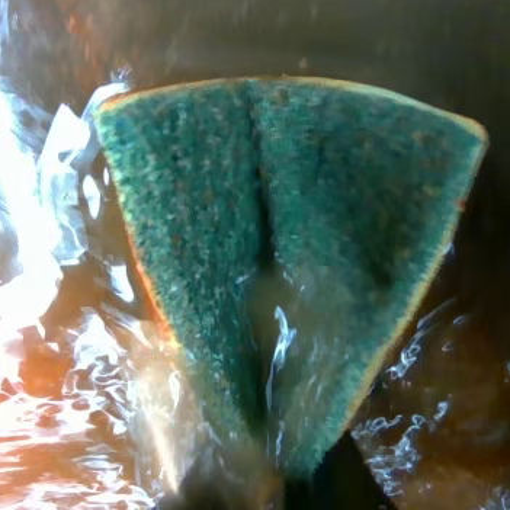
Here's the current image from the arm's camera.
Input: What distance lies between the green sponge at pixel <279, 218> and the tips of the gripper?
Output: 40 millimetres
